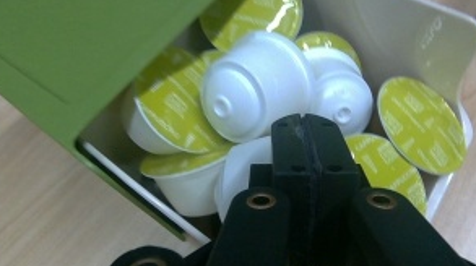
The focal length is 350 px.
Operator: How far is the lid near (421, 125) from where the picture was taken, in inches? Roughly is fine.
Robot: Roughly 7 in.
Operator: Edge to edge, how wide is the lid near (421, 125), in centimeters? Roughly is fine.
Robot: Roughly 5 cm.
